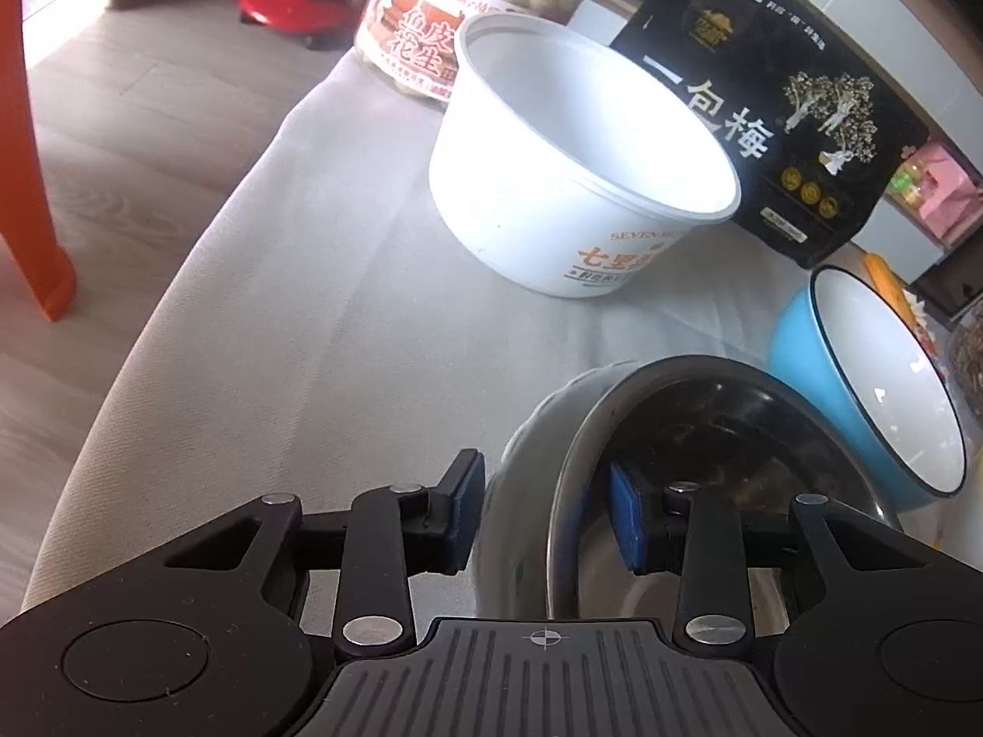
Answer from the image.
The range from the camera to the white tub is 207 mm.
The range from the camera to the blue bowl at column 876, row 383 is 312 mm.
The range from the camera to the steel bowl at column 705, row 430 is 203 mm.
